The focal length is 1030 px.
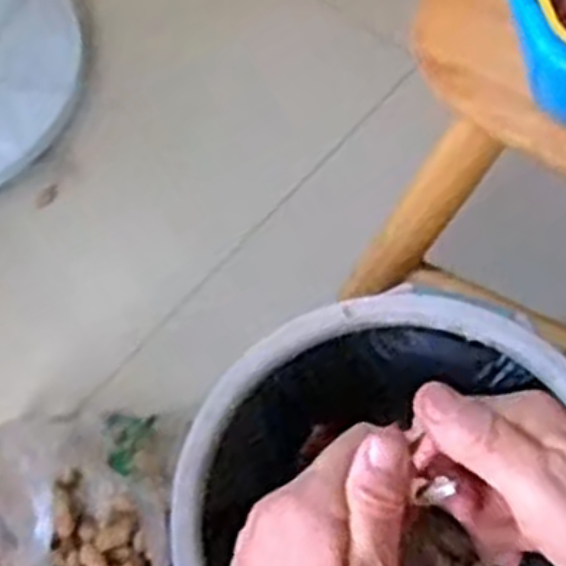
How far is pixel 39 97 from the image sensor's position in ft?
3.451

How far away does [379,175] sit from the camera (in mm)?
889

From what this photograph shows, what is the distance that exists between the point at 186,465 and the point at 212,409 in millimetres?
37

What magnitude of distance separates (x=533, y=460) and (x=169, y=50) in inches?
33.39

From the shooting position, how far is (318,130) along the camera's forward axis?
116.2 cm

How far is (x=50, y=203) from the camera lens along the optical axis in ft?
3.383

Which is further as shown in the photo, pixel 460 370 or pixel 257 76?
pixel 257 76

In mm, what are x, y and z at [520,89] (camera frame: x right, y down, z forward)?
(126, -102, 540)

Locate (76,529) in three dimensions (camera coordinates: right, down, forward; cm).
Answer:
(-16.5, 19.8, 84.2)

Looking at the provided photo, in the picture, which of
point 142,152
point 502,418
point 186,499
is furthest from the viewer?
point 142,152

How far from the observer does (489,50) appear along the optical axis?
56.7 cm

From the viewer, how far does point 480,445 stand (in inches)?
14.37

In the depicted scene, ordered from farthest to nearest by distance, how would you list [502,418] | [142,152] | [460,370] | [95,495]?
[142,152]
[95,495]
[460,370]
[502,418]

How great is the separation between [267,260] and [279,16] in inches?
14.90

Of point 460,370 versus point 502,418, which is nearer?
point 502,418

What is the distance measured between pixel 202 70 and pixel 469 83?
63.1cm

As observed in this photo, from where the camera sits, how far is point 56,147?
105.6cm

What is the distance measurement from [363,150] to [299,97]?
29.2cm

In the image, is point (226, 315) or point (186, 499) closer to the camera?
point (186, 499)

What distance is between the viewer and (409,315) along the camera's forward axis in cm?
63.5

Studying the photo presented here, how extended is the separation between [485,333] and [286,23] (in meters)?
0.637

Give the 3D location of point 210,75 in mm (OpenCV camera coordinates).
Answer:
(-76, -223, 1127)

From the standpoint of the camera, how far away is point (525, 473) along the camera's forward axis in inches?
14.00
